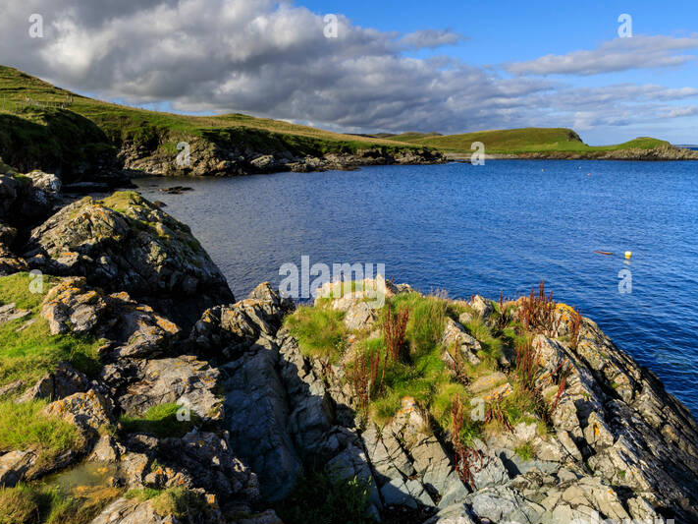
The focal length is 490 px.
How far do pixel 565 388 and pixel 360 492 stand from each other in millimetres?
8734

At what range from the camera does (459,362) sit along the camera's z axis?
65.3 ft

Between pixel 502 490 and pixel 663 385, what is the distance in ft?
55.4

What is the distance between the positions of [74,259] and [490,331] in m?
22.6

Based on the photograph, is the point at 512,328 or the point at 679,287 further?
the point at 679,287

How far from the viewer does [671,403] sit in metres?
24.3

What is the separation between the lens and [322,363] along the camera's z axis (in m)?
21.6

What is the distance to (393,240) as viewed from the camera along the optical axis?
67982 millimetres

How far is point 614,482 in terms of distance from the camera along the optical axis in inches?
593

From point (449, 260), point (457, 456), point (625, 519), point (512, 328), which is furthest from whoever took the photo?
point (449, 260)

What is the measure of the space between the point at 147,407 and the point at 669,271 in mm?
55585

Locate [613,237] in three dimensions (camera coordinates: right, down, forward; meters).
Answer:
(37.06, -2.80, 71.00)

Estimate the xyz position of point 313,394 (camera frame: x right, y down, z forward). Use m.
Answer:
(-1.51, 5.73, 20.03)

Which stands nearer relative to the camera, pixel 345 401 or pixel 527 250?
pixel 345 401

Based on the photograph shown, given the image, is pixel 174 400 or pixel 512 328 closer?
pixel 174 400

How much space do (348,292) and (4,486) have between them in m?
17.3

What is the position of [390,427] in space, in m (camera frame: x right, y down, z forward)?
(1.55, 6.32, 17.76)

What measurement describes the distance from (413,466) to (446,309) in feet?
28.1

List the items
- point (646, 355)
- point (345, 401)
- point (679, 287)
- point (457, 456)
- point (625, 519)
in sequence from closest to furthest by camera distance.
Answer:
point (625, 519), point (457, 456), point (345, 401), point (646, 355), point (679, 287)

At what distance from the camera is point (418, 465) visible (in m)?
16.5

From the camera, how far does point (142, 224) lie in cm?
3283

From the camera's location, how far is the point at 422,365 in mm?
20349

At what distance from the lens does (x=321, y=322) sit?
23.6 m
